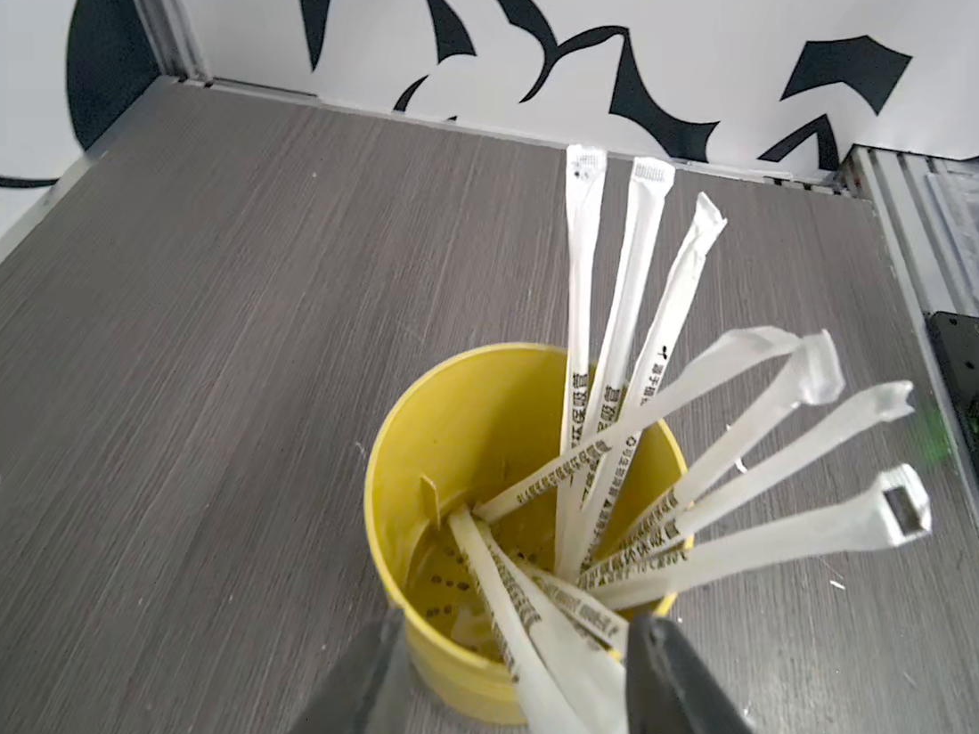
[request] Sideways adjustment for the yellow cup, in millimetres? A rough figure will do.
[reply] 17 mm left
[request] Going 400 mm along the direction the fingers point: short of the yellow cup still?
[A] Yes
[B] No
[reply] B
